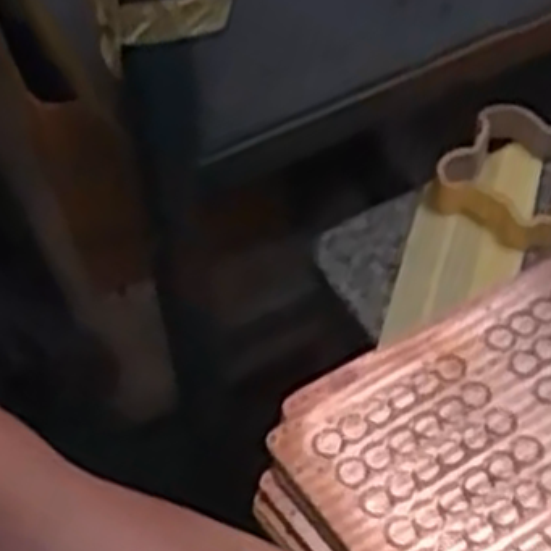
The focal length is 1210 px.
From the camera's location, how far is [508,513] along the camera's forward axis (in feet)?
1.37

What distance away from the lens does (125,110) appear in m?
0.51

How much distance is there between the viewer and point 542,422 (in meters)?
0.44

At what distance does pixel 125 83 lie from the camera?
48.5 cm

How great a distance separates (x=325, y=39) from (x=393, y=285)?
12.4 centimetres

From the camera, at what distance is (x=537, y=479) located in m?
0.42

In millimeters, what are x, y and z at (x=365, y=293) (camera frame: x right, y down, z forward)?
(43, 9, 578)

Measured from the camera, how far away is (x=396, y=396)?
447 mm

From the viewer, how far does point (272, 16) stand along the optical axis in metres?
0.51

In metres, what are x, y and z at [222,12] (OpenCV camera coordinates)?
(-0.021, -0.103, 0.482)

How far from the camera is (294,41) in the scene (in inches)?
20.47

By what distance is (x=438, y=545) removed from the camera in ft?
1.34

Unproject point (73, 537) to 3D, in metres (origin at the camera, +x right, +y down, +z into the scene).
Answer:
(-0.048, 0.063, 0.291)

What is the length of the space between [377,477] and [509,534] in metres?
0.05
